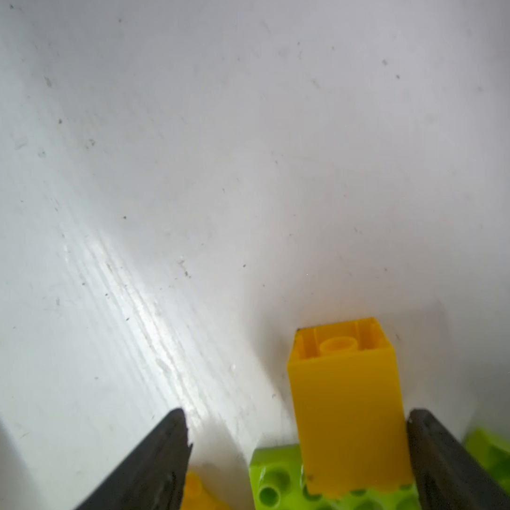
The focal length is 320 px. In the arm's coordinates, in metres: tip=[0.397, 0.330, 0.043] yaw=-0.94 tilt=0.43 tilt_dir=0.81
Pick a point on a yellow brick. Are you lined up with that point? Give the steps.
Yellow brick: at (348, 405)
Going straight down, the gripper lands at: (292, 419)
Error right in the picture ~ 0.017 m
Error up in the picture ~ 0.005 m
Picture right, in the arm's axes = (cos(yaw), sin(yaw)) = (cos(-0.94), sin(-0.94)) = (0.590, -0.808)
Picture up, in the arm's axes = (-sin(yaw), cos(yaw)) = (0.808, 0.590)
Move = error right * picture right + error up * picture up = 0.017 * (0.590, -0.808) + 0.005 * (0.808, 0.590) = (0.014, -0.011) m
Goal = tip + move = (0.397, 0.330) + (0.014, -0.011) = (0.411, 0.319) m
Length of the move = sqrt(0.014**2 + (-0.011)**2) = 0.018 m
Lined up (within 0.02 m)? 0.018 < 0.02, so yes
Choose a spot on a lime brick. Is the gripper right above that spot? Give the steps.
Lime brick: at (277, 497)
Going straight down, the gripper lands at: (292, 419)
Error right in the picture ~ -0.007 m
Error up in the picture ~ -0.040 m
Picture right, in the arm's axes = (cos(yaw), sin(yaw)) = (cos(-0.94), sin(-0.94)) = (0.590, -0.808)
Picture up, in the arm's axes = (-sin(yaw), cos(yaw)) = (0.808, 0.590)
Move = error right * picture right + error up * picture up = -0.007 * (0.590, -0.808) + (-0.040) * (0.808, 0.590) = (-0.036, -0.018) m
Goal = tip + move = (0.397, 0.330) + (-0.036, -0.018) = (0.361, 0.312) m
Length of the move = sqrt((-0.036)**2 + (-0.018)**2) = 0.040 m
Lined up (within 0.02 m)? 0.040 >= 0.02, so no
